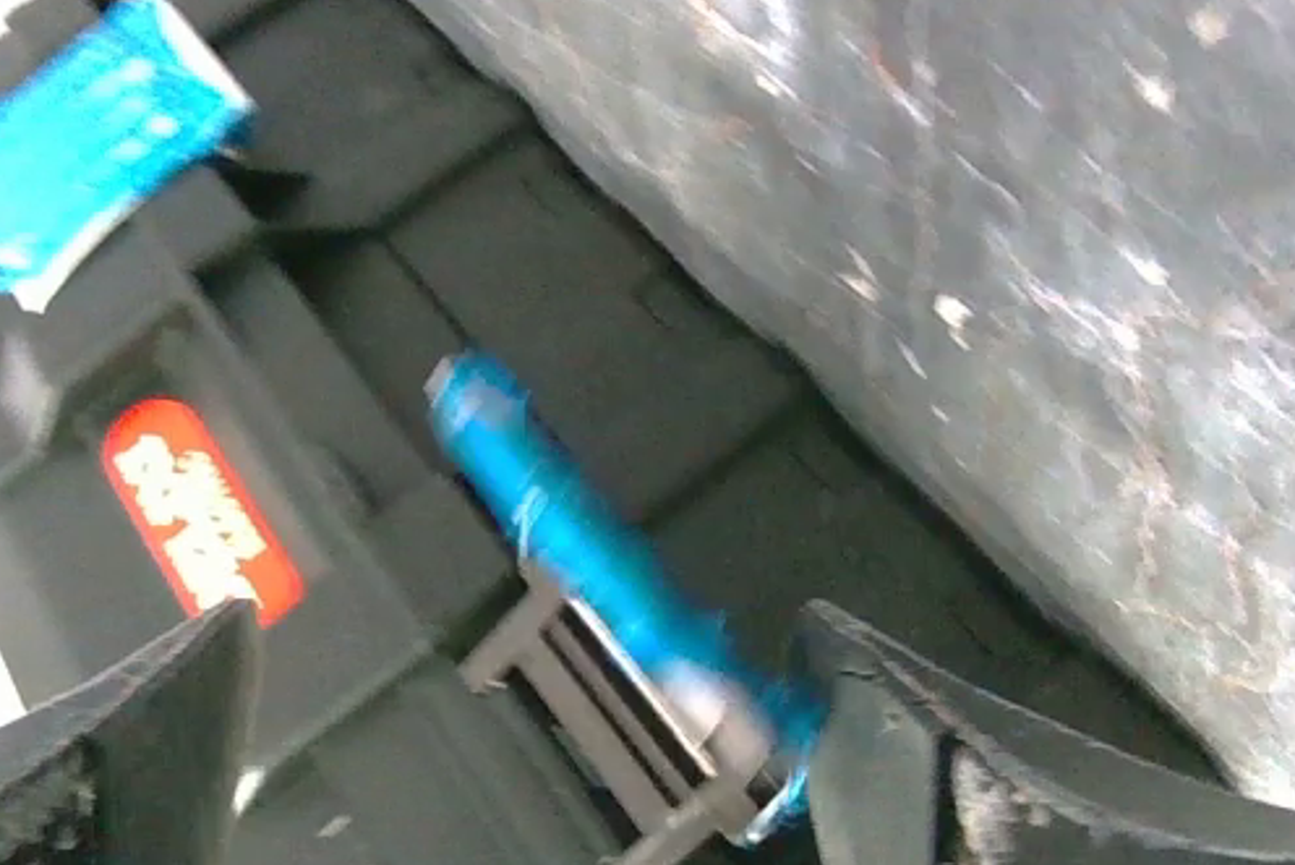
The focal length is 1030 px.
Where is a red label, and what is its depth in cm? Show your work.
Position in the image: (204, 505)
Endpoints: (148, 549), (245, 487)
Size in the image = √((245 - 148)² + (549 - 487)²) = 115 px
Real size ≈ 2.8 cm
Distance = focal length × real size / size in the image = 1030 × 2.8 / 115 = 25.1 cm
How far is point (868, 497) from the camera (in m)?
0.235
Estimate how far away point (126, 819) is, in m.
0.105
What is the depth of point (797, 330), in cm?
23.8
